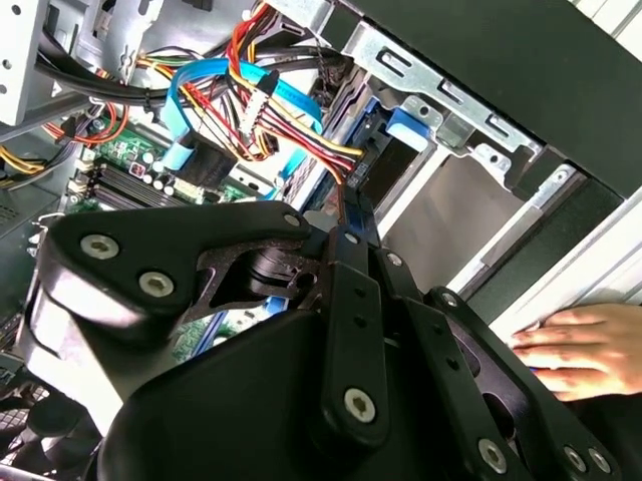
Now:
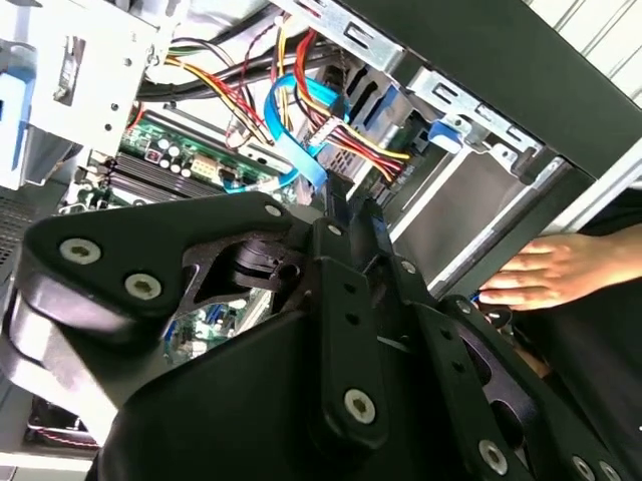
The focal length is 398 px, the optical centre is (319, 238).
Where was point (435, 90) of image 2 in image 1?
[381, 57]
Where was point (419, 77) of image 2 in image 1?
[359, 39]
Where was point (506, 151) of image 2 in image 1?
[494, 155]
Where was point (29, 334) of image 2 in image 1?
on the gripper
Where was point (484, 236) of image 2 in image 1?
[472, 271]
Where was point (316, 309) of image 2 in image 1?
on the gripper
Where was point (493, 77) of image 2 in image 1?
[455, 39]
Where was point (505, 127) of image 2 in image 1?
[483, 115]
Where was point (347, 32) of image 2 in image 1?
out of view
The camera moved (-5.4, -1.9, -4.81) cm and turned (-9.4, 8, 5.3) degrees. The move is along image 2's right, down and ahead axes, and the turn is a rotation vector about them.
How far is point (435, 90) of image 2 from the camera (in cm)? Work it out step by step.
Match in image 1: (381, 57)
Lens distortion: small
With the camera's turn undone = (381, 57) rotated by (9.4, -8, -5.3) degrees = (307, -30)
Shift in x = 307 - 435 = -128 px
Pixels from centre = 307 - 319 = -12 px
Depth = (focal length * move right - pixels from centre * move ahead) / shift = (398 * (-5.4) - (-12) * (-4.81)) / (-128) = (-2149.2 - 57.72) / (-128) = -2206.92 / (-128) = 17.2 cm
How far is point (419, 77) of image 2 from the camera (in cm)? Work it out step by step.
Match in image 1: (359, 39)
Lens distortion: small
With the camera's turn undone = (359, 39) rotated by (9.4, -8, -5.3) degrees = (281, -51)
Shift in x = 281 - 419 = -138 px
Pixels from centre = 281 - 319 = -38 px
Depth = (focal length * move right - pixels from centre * move ahead) / shift = (398 * (-5.4) - (-38) * (-4.81)) / (-138) = (-2149.2 - 182.78) / (-138) = -2331.98 / (-138) = 16.9 cm
